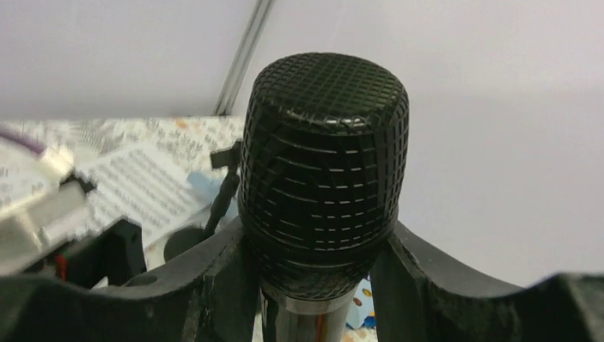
What's the straight distance from the surface at 75,39 over to the surface at 498,53, in millimetres? Format: JSON
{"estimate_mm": 750}
How far away from the viewer does the surface at 396,107 sit, in millimetres? Format: JSON
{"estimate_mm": 74}
Give the 3D distance separating the surface at 304,110 and the surface at 20,55. In millimetres, please. Format: JSON
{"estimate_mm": 795}
Guess how far the surface at 498,53 is from the lens. In millimetres, please. Format: JSON
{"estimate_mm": 576}
The surface at 75,39 nearer to the lens than the surface at 304,110? Format: JSON
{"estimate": false}
